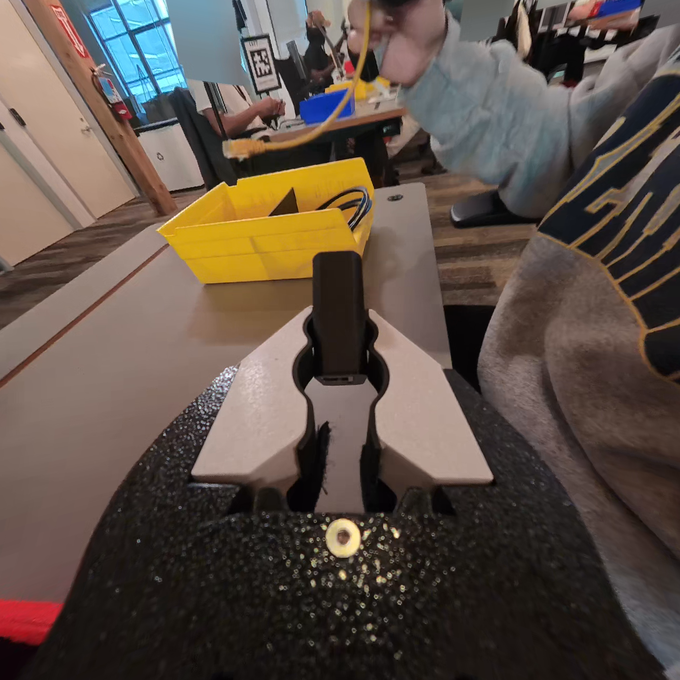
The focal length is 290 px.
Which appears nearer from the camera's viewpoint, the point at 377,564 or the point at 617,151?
the point at 377,564

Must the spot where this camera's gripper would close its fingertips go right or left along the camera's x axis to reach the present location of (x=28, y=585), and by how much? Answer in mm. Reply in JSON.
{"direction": "left", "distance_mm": 225}

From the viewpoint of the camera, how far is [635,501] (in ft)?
0.609

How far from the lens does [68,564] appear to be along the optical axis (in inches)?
8.33

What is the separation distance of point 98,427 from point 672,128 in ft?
1.934

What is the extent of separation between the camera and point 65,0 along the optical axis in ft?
11.293

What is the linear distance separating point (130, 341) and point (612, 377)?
538mm

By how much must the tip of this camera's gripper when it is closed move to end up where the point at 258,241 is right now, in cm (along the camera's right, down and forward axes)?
(-11.4, -12.2, 24.5)

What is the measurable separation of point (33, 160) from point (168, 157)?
1.365 meters

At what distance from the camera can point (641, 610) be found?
0.175 meters

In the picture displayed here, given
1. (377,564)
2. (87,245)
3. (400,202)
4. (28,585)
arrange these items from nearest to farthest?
(377,564) < (28,585) < (400,202) < (87,245)

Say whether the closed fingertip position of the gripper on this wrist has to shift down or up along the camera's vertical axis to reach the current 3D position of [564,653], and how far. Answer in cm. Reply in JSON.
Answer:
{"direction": "down", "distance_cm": 5.7}

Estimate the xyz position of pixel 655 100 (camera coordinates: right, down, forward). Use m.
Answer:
(0.255, -0.194, 0.231)

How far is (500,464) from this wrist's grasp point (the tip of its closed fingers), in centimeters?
10.4

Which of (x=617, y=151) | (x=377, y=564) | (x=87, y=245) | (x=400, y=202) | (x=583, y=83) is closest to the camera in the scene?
(x=377, y=564)

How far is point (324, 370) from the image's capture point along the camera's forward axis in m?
0.105

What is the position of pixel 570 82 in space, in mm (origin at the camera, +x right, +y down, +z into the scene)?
(2551, -2853, 3159)

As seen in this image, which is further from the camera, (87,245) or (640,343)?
(87,245)

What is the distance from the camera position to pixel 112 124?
2762 millimetres

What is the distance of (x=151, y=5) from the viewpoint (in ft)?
12.001

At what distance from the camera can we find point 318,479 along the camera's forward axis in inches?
8.70

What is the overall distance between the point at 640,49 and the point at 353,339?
1.392ft

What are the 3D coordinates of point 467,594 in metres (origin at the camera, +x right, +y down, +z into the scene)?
(0.019, 0.039, 0.043)

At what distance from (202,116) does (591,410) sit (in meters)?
2.439

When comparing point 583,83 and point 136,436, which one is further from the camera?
point 583,83

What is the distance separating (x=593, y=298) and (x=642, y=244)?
4.8cm

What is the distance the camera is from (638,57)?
0.270m
